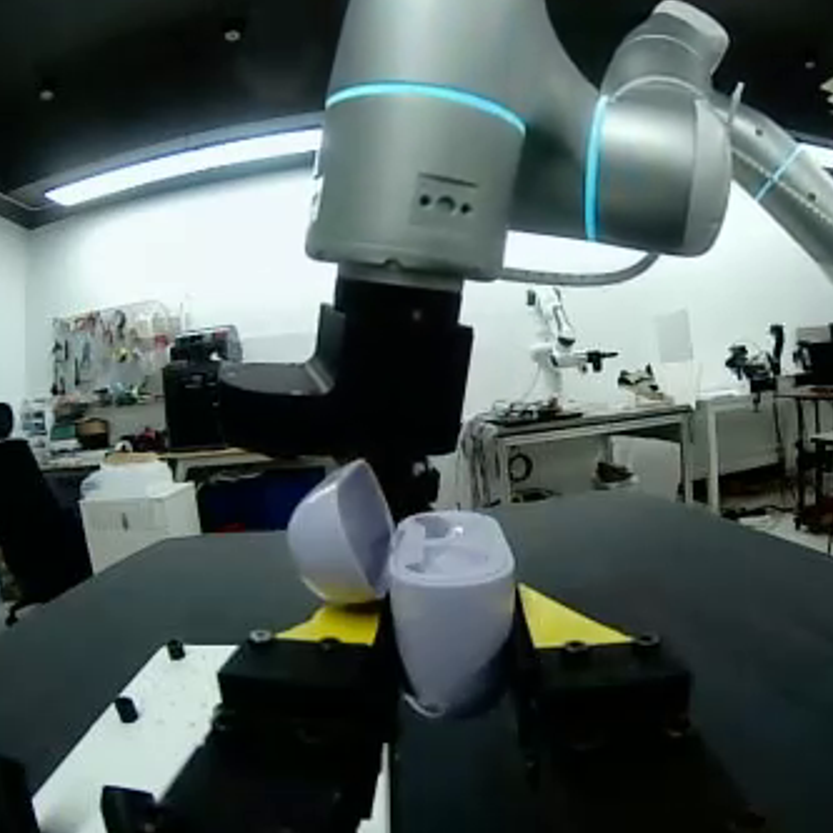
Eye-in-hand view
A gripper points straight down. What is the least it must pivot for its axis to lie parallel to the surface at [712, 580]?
Approx. 90 deg

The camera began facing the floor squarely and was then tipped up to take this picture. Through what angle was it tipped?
Approx. 88 deg

